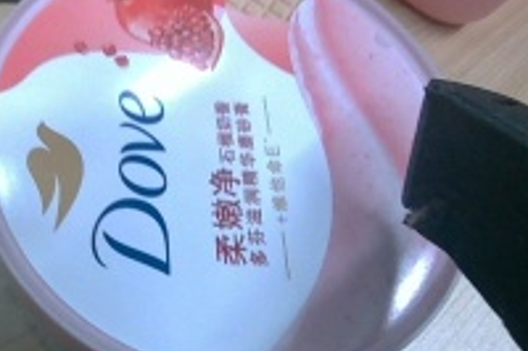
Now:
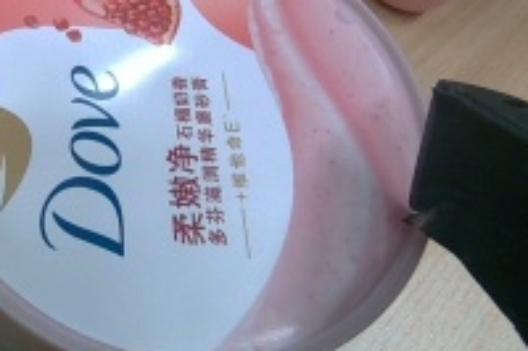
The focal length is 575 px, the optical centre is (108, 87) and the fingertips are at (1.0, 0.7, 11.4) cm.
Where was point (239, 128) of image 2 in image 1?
[279, 152]
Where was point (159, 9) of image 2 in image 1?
[202, 34]
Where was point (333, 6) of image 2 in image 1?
[373, 30]
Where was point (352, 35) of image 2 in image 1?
[391, 59]
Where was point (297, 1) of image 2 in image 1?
[336, 25]
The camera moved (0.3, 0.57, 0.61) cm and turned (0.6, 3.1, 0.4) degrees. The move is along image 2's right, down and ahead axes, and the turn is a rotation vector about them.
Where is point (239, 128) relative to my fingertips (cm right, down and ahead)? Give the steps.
Same point in image 1: (279, 152)
Lens distortion: small
With the camera's turn undone = (279, 152) rotated by (-0.6, -3.1, -0.4) degrees = (246, 156)
Disparity in y = 156 − 128 = 28 px
Pixels from centre = 156 − 87 = 69 px
Depth = (focal length × move down − pixels from centre × move ahead) ÷ disparity = (575 × 0.57 − 69 × 0.61) ÷ 28 = (327.75 − 42.09) ÷ 28 = 285.66 ÷ 28 = 10.2 cm
Right of the camera = (x − centre x) × depth ÷ focal length = (239 − 108) × 10.2 ÷ 575 = 2.3 cm
Down from the camera = (y − centre y) × depth ÷ focal length = (128 − 87) × 10.2 ÷ 575 = 0.7 cm
From the fingertips = (right, down, depth) − fingertips = (2.3, 0.7, 10.2) − (1.0, 0.7, 11.4) = (1.3, 0.0, -1.2) cm
Between the fingers? yes
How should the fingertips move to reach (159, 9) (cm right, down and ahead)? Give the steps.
Same point in image 1: (202, 34)
Lens distortion: small
With the camera's turn undone = (202, 34) rotated by (-0.6, -3.1, -0.4) degrees = (170, 40)
Disparity in y = 40 − 9 = 31 px
Pixels from centre = 40 − 87 = -47 px
Depth = (focal length × move down − pixels from centre × move ahead) ÷ disparity = (575 × 0.57 − (-47) × 0.61) ÷ 31 = (327.75 − (-28.67)) ÷ 31 = 356.42 ÷ 31 = 11.5 cm
Right of the camera = (x − centre x) × depth ÷ focal length = (159 − 108) × 11.5 ÷ 575 = 1.0 cm
Down from the camera = (y − centre y) × depth ÷ focal length = (9 − 87) × 11.5 ÷ 575 = -1.6 cm
From the fingertips = (right, down, depth) − fingertips = (1.0, -1.6, 11.5) − (1.0, 0.7, 11.4) = (0.0, -2.3, 0.1) cm
Between the fingers? no
